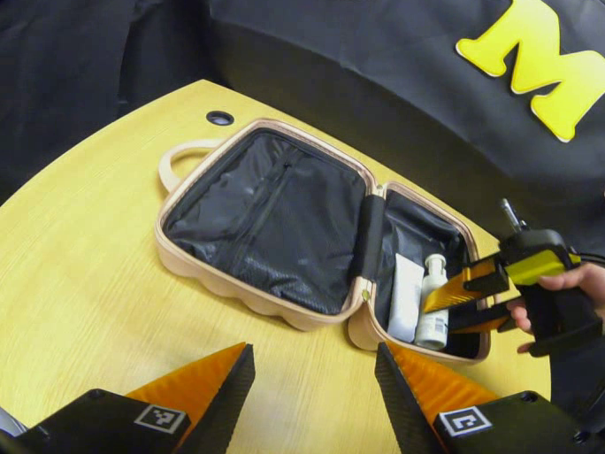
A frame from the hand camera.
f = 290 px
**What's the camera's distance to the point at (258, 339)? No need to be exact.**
approximately 266 millimeters

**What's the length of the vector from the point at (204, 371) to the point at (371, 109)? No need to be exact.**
approximately 517 millimeters

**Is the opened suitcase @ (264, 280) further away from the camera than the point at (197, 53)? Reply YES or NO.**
NO

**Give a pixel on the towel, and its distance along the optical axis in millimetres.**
I can't spot any towel.

